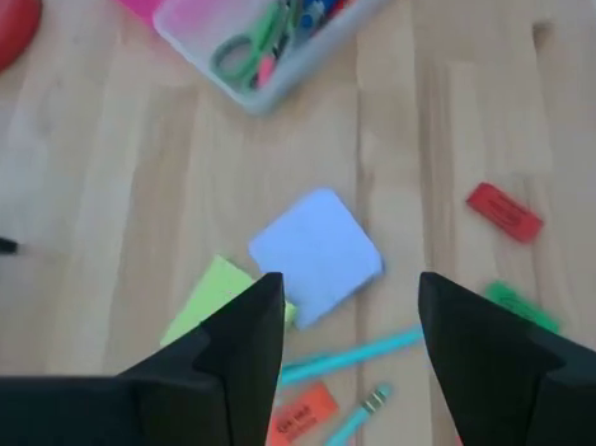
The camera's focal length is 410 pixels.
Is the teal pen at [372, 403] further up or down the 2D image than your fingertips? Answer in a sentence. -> In the 2D image, the teal pen at [372, 403] appears further down.
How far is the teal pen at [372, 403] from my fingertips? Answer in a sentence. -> The teal pen at [372, 403] is located 18.1 cm from the end effector's fingertips.
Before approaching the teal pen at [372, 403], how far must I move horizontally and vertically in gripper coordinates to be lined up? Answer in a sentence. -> The sideways and vertical offset from the gripper's axis to the teal pen at [372, 403] is 2.6 cm right and 14.2 cm down.
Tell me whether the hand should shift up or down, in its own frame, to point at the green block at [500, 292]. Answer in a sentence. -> In the gripper's own frame, pointing straight at the green block at [500, 292] requires the gripper to move down.
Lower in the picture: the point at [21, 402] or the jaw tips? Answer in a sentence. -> In the picture, the point at [21, 402] appears lower than the jaw tips.
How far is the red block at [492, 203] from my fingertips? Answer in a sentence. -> The red block at [492, 203] is located 20.8 cm from the end effector's fingertips.
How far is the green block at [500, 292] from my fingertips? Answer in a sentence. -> The green block at [500, 292] is located 19.1 cm from the end effector's fingertips.
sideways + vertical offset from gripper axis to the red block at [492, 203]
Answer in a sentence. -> The in-plane displacement from the gripper axis to the red block at [492, 203] amounts to 11.0 cm right and 3.0 cm down.
